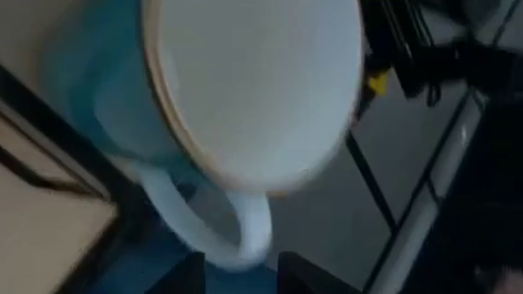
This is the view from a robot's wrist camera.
Only counting the approach direction, the coffee mug is forward of the fingertip plane by 3.0 centimeters.
Lining the jaws up with the coffee mug requires a translation of 1.2 centimeters to the left and 5.0 centimeters up.
